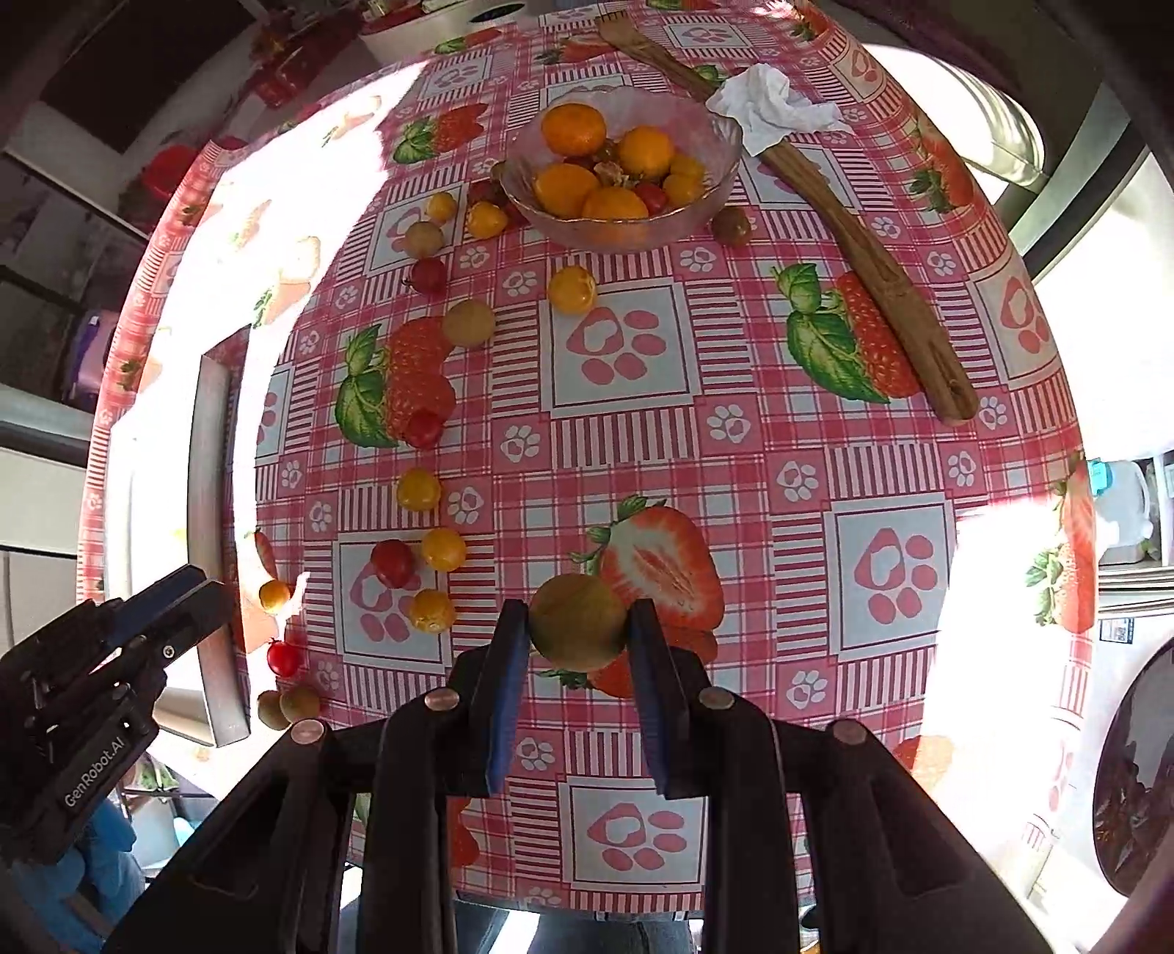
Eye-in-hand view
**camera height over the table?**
About 19.9cm.

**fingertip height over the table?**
About 6.9cm.

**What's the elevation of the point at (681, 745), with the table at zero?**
About 12.5cm.

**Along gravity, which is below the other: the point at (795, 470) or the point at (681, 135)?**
The point at (795, 470).

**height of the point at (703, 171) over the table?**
About 2.0cm.

